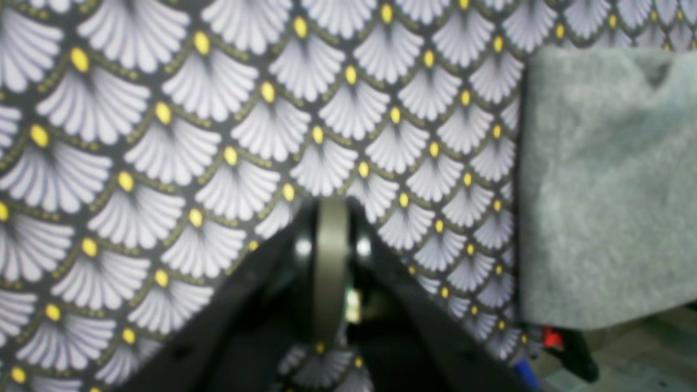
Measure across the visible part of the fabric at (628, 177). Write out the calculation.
True size ≈ 14.8 cm
Opposite edges: (628, 49), (628, 320)
Size in the image = 320 − 49 = 271 px
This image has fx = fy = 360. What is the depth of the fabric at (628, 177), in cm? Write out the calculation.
Distance from the camera = focal length × true size / size in the image = 360 × 14.8 / 271 = 19.7 cm
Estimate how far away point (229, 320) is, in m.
0.07
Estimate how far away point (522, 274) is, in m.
0.21
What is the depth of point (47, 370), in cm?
14.0
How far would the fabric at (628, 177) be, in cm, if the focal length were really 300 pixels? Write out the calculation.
Distance from the camera = focal length × true size / size in the image = 300 × 14.8 / 271 = 16.4 cm
